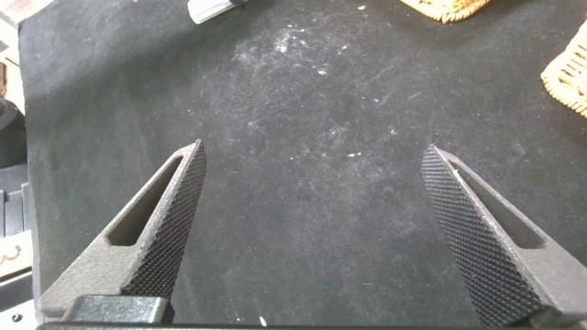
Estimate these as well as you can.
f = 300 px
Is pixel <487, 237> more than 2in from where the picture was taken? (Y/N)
Y.
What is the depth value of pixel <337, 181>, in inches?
9.6in.
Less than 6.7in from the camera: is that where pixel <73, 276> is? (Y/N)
Y.
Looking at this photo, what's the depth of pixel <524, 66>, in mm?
237mm.
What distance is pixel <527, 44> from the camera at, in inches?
9.6in.
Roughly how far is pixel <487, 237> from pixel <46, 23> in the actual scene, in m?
0.709m.
